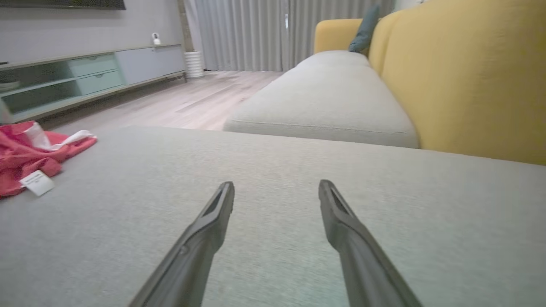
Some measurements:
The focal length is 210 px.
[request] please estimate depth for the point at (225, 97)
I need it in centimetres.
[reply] Roughly 216.3 cm.
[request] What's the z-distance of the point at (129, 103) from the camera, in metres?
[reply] Roughly 2.109 m.
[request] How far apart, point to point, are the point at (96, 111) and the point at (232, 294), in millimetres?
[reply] Roughly 2500 mm.
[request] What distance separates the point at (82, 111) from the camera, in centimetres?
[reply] Roughly 197.0 cm.
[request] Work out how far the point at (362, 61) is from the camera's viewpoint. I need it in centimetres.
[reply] Roughly 155.3 cm.
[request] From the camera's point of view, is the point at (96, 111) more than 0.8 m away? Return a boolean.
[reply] True
